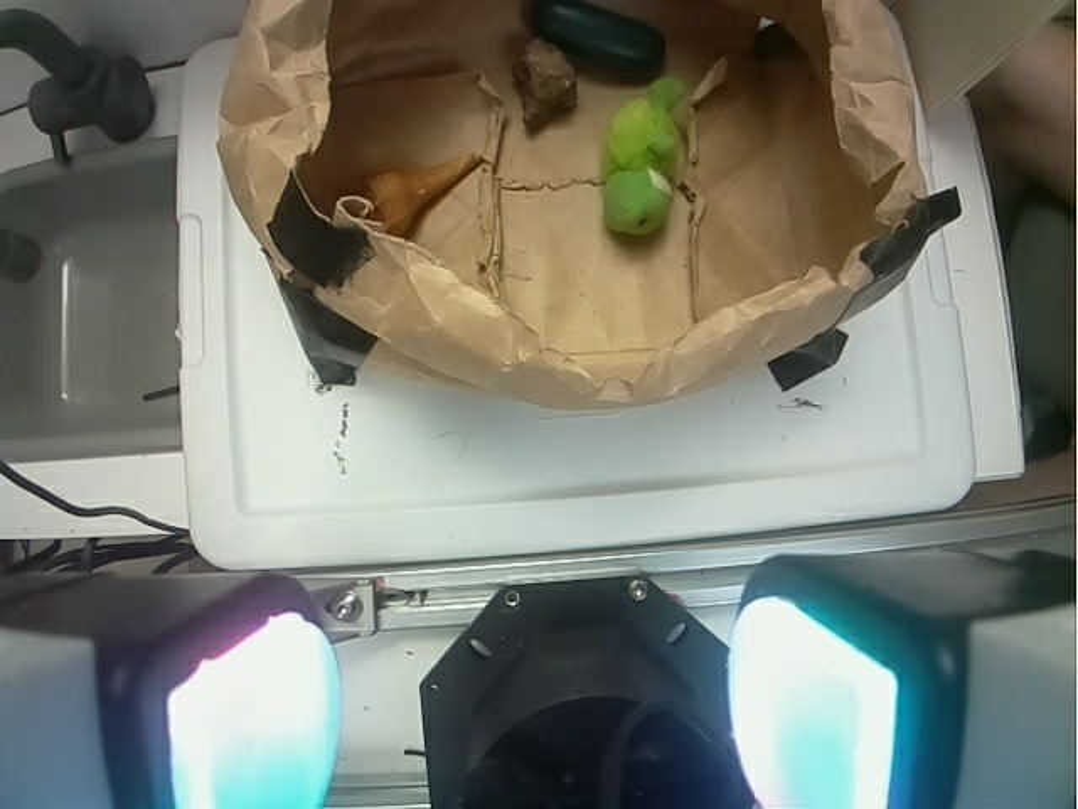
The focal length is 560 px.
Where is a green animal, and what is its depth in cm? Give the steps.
Pixel: (642, 135)
Opposite edges: (635, 234), (647, 93)
Apparent size = sqrt((647 - 635)^2 + (234 - 93)^2) = 142 px
Physical size ≈ 6.9 cm
Distance from the camera = focal length * physical size / apparent size = 560 * 6.9 / 142 = 27.2 cm
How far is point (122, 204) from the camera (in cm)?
30.5
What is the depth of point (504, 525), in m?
0.279
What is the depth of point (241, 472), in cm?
28.4
